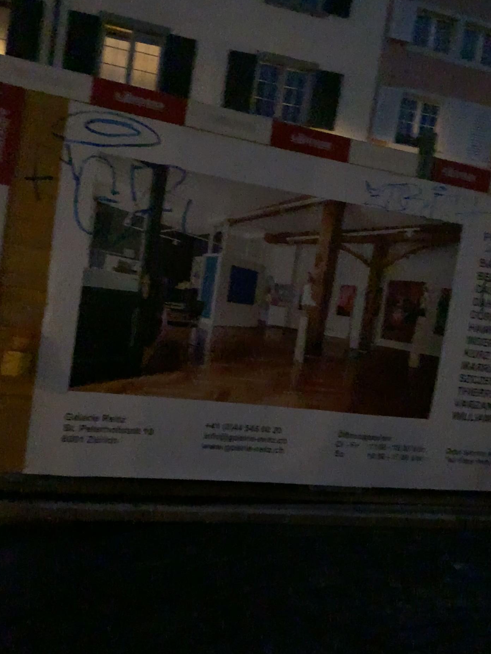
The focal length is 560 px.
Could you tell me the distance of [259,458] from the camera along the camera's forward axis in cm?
344

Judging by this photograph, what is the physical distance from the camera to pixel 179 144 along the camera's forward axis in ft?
10.2

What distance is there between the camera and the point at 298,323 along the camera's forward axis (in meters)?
3.40

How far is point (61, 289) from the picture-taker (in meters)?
3.00

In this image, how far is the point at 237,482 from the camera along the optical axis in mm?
3451

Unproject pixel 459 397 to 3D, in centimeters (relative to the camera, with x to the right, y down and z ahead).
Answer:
(145, 48, 380)

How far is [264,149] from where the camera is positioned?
3256 mm

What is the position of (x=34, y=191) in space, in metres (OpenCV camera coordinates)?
(-1.09, -0.70, 2.89)

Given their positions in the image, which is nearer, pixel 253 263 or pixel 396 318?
pixel 253 263

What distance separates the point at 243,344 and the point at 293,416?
1.82ft

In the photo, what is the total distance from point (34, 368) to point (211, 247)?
1.17 metres

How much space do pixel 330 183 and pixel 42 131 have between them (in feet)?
5.40

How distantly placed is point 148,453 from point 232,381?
0.64 m

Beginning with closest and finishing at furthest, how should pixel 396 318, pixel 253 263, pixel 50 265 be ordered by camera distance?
pixel 50 265, pixel 253 263, pixel 396 318

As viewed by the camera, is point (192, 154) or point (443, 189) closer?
point (192, 154)

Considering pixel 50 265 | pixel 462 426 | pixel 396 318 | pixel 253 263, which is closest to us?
pixel 50 265

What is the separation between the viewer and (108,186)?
301cm

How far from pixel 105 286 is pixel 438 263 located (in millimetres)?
2104

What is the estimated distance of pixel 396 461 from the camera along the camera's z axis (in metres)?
3.72

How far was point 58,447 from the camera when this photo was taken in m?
3.10

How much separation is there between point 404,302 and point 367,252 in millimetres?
415

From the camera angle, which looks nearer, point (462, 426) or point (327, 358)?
point (327, 358)

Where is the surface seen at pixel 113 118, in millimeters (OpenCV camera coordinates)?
(-722, -1147, 3049)
